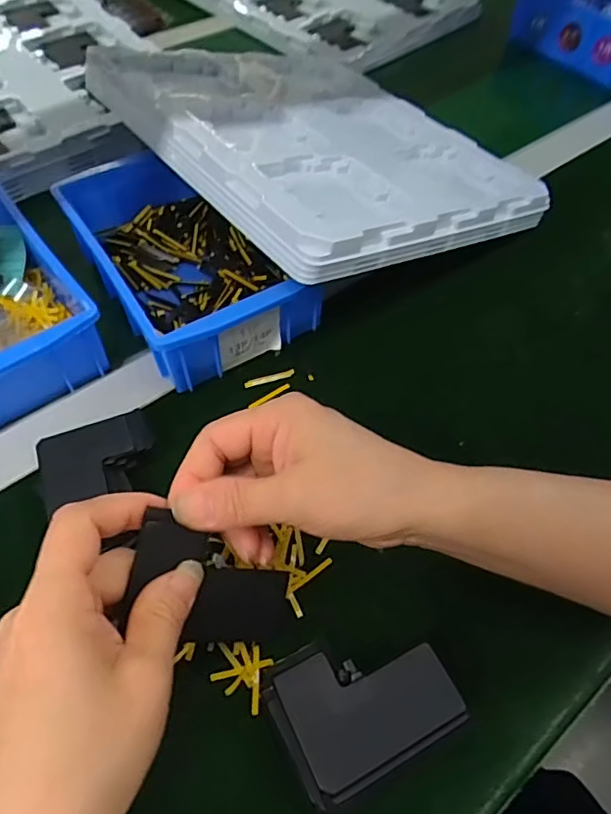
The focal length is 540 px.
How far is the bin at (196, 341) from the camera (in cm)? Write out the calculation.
Edge pixels: (90, 170), (221, 374)
Actual span ≈ 18.6 cm
Span in pixels = √((221 - 90)² + (374 - 170)²) = 242 px
Distance = focal length · actual span / span in pixels = 540 · 18.6 / 242 = 41.5 cm
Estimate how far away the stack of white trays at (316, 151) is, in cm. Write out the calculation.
Edge pixels: (93, 46), (444, 252)
Actual span ≈ 36.7 cm
Span in pixels = √((444 - 93)² + (252 - 46)²) = 407 px
Distance = focal length · actual span / span in pixels = 540 · 36.7 / 407 = 48.7 cm
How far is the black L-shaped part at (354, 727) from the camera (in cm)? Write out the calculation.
Edge pixels: (286, 748), (437, 656)
Actual span ≈ 8.6 cm
Span in pixels = √((437 - 286)² + (748 - 656)²) = 177 px
Distance = focal length · actual span / span in pixels = 540 · 8.6 / 177 = 26.2 cm
